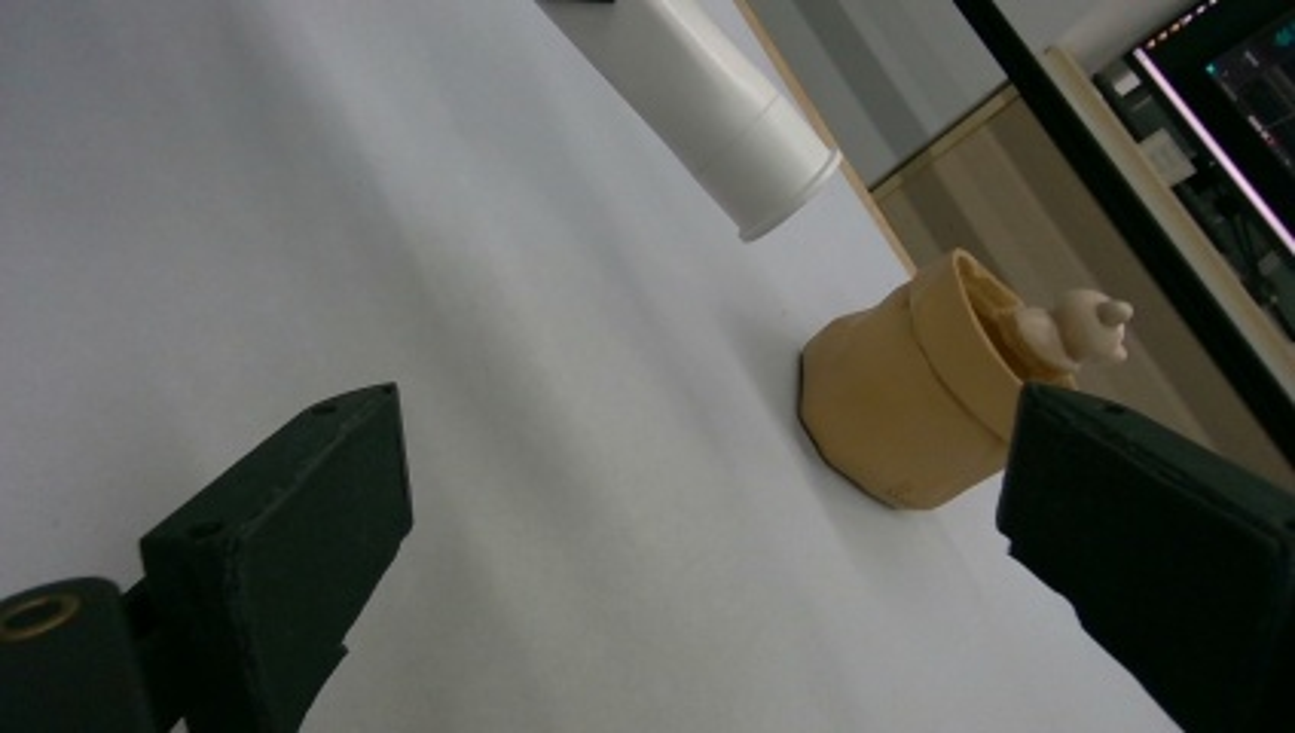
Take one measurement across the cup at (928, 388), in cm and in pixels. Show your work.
True span ≈ 11.4 cm
Opposite edges: (819, 454), (1095, 290)
Span in pixels = √((1095 − 819)² + (454 − 290)²) = 321 px
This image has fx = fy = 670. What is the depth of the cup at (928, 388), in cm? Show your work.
Depth = focal length × true span / span in pixels = 670 × 11.4 / 321 = 23.8 cm
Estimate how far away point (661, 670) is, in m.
0.163
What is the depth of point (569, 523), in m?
0.167
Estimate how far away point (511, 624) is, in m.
0.144
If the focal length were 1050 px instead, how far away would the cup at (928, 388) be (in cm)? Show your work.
Depth = focal length × true span / span in pixels = 1050 × 11.4 / 321 = 37.3 cm
